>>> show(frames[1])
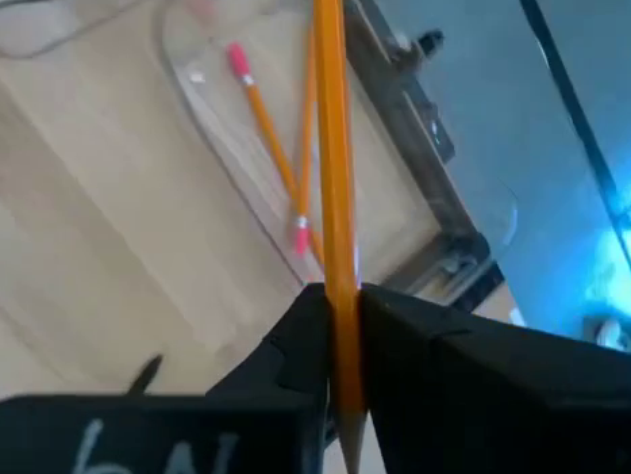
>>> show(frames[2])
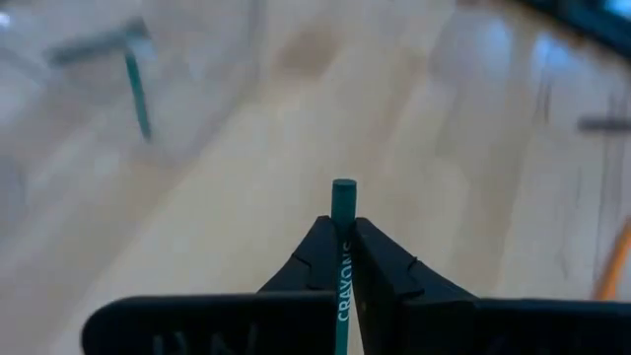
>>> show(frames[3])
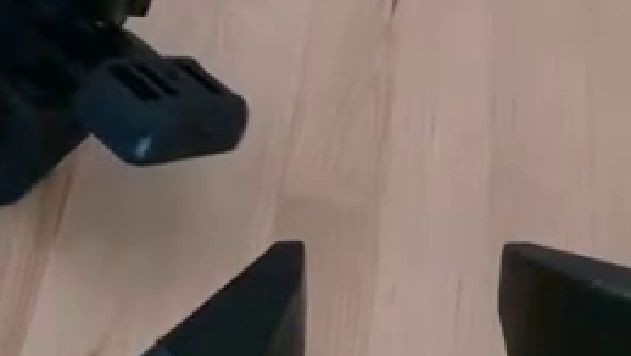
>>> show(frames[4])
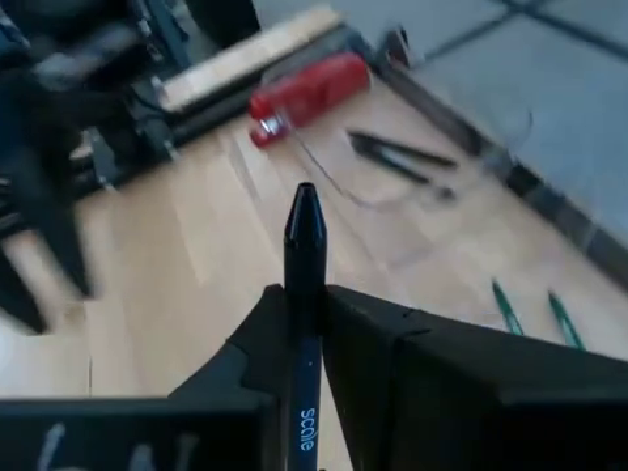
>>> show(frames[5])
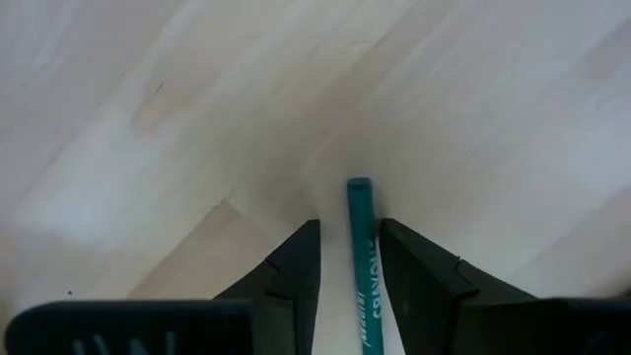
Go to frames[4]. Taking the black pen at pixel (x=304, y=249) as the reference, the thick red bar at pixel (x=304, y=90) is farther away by 460 mm.
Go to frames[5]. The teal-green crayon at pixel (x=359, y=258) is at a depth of 108 mm.
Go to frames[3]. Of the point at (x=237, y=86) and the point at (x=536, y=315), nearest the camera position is the point at (x=536, y=315).
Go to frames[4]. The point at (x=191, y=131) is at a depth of 620 mm.
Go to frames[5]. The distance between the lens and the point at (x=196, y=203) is 105 mm.
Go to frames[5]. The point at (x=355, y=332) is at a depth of 122 mm.
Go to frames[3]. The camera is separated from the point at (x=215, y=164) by 368 mm.
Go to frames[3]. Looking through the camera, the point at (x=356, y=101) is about 385 mm away.
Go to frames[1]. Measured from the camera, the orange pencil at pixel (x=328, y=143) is 97 mm away.
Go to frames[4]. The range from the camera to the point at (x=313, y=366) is 106 mm.
